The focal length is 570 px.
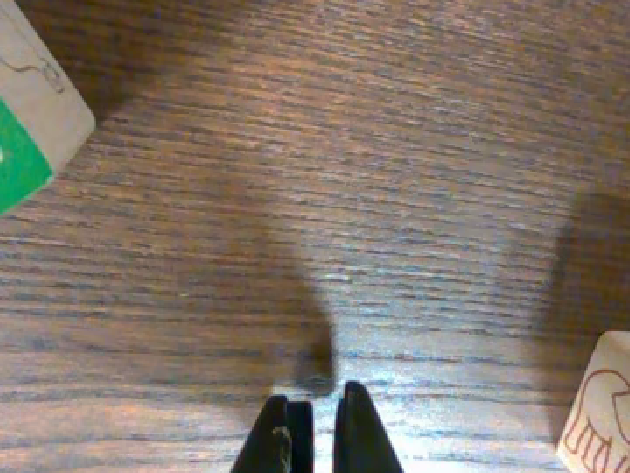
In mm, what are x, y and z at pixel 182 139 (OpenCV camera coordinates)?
(-20, -15, 84)

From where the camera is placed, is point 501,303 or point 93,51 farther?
point 501,303

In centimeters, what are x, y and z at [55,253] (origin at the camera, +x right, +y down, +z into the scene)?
(-4.0, 0.3, 8.6)

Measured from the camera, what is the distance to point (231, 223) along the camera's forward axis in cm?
9.0

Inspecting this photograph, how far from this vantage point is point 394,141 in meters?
0.091

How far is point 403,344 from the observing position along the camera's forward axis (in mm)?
105

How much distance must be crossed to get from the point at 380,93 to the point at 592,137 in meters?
0.040

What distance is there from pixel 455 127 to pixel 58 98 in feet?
0.196

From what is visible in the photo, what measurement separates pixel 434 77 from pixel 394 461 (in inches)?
2.23

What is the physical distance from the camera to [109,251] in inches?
3.45

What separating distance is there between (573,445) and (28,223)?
0.109 metres

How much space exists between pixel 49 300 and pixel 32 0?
4.4 centimetres

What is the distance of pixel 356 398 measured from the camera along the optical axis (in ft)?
0.292

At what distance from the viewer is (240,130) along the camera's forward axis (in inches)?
3.38

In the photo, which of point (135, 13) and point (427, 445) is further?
point (427, 445)

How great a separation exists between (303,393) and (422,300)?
1.07 inches

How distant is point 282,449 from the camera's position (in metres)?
0.077

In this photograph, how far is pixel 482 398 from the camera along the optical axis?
0.372ft

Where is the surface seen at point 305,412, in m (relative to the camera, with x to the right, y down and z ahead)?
(-0.002, 0.032, 0.104)

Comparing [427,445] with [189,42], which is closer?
[189,42]

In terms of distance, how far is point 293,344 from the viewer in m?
0.100
